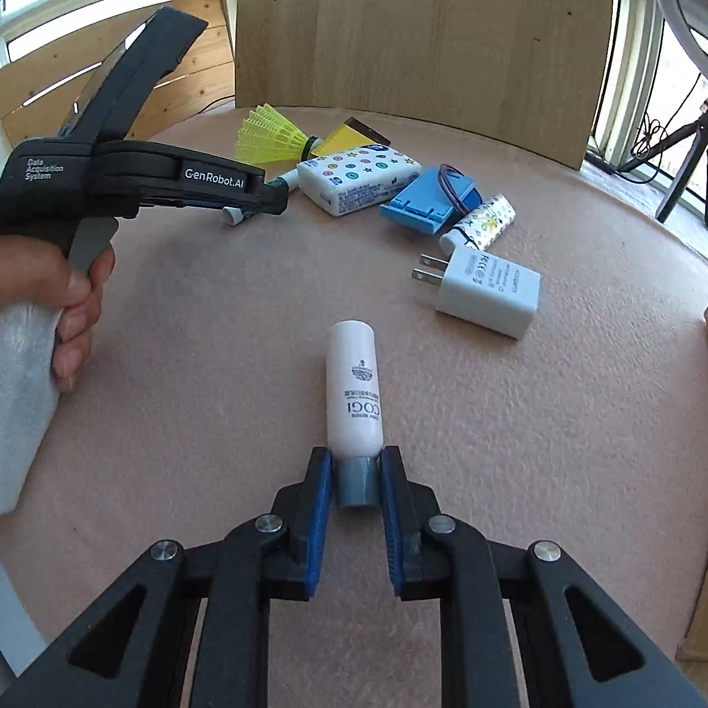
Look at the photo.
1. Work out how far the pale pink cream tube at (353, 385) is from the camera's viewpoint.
About 123 mm.
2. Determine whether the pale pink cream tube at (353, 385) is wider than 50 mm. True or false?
False.
